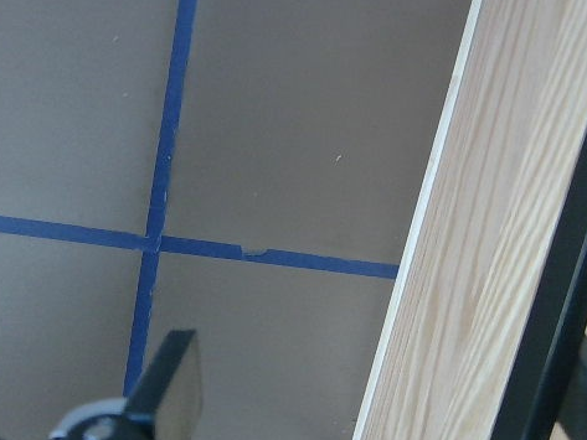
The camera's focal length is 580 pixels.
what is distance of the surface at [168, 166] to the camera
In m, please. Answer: 0.357
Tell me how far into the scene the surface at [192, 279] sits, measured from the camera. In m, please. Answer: 0.373
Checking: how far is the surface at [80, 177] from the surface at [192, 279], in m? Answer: 0.091
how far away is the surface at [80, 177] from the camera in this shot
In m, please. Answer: 0.352
